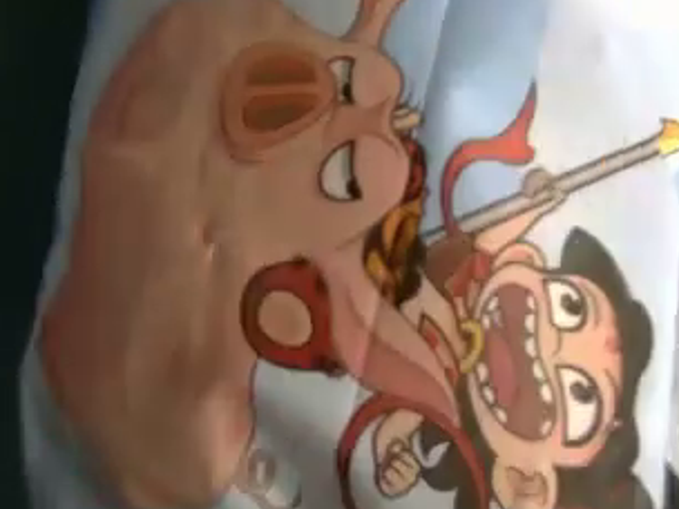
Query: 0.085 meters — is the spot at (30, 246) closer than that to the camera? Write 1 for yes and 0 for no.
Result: 0
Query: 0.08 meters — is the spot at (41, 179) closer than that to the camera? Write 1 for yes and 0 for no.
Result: 0
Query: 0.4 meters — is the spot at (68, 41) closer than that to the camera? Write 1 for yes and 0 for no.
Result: 1
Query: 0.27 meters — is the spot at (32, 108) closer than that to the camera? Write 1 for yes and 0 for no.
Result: 1
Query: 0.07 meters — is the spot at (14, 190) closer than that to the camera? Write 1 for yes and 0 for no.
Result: 0
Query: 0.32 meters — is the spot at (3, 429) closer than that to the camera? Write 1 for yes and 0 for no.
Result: 1
